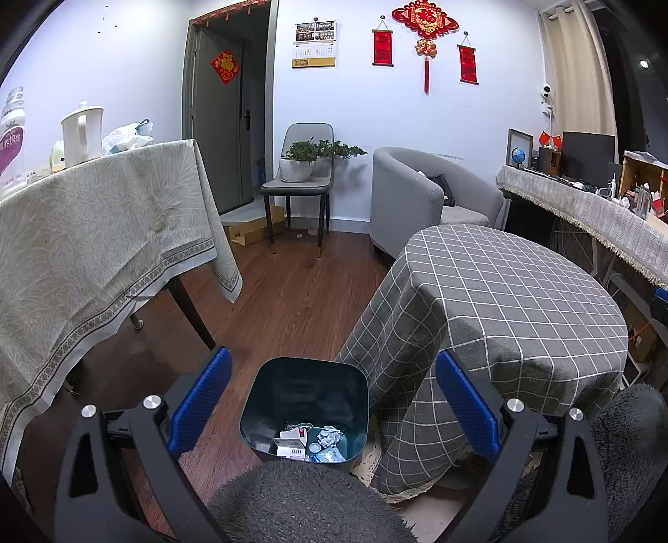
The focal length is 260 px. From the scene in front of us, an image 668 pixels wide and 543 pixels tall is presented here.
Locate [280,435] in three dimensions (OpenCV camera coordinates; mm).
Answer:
(-134, 413, 567)

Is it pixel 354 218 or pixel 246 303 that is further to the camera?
pixel 354 218

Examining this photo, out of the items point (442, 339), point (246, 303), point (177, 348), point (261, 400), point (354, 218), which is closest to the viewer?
point (442, 339)

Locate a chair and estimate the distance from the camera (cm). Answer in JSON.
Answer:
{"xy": [300, 188], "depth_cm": 137.3}

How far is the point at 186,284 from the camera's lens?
1.258 meters

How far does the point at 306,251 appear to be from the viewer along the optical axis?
164.5 cm

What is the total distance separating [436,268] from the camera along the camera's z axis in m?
0.365

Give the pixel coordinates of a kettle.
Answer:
[82,134]

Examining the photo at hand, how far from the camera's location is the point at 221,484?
1.460ft

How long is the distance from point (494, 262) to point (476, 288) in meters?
0.131

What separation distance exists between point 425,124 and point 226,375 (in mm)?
1890

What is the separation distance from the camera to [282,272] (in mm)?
1394

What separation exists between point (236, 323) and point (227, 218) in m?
1.601

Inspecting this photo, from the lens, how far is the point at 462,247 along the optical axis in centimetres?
44.7

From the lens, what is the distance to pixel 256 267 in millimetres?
1441

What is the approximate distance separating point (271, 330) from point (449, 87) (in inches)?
74.56

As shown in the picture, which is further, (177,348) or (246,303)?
(246,303)

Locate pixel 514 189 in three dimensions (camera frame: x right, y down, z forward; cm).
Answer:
(123.6, -58.9, 134.7)

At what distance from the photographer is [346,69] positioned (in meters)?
1.354
